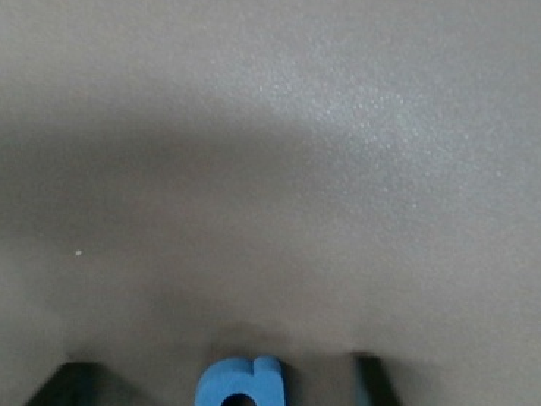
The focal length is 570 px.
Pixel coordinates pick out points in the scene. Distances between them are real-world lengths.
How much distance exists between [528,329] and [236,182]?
0.09m

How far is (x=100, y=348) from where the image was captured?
147 mm

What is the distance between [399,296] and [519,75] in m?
0.07

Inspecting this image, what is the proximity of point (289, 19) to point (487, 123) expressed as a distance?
0.187 feet

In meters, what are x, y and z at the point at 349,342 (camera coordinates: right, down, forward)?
(0.020, 0.036, 0.150)

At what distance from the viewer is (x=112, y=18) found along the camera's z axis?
0.14 metres

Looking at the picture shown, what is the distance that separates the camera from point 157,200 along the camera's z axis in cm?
14.4

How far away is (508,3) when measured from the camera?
0.465 feet

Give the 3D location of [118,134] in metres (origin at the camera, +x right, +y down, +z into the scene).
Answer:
(-0.038, -0.017, 0.141)

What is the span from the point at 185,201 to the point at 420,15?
7.6cm

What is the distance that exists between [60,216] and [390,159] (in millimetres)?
85

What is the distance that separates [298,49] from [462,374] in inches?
3.74

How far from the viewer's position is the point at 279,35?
0.459ft

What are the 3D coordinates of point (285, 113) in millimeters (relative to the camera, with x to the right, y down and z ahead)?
(4, -23, 142)

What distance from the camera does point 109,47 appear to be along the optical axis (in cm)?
13.9

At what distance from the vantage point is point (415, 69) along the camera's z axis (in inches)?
5.61

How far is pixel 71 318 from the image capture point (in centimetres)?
14.6

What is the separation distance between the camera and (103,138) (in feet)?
0.46
